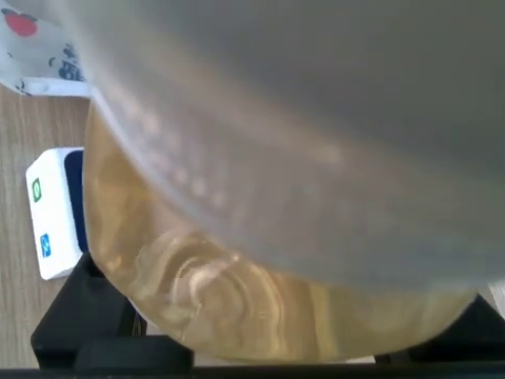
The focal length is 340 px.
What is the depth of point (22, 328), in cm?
25.8
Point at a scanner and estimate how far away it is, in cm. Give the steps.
Pixel: (52, 227)
Edges: (53, 149), (59, 277)
Apparent span = √((59 − 53)² + (277 − 149)²) = 128 px
Actual span ≈ 9.7 cm
Distance from the camera = focal length × actual span ÷ apparent span = 340 × 9.7 ÷ 128 = 25.8 cm
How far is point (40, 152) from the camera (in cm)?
31.1
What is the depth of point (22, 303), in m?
0.263
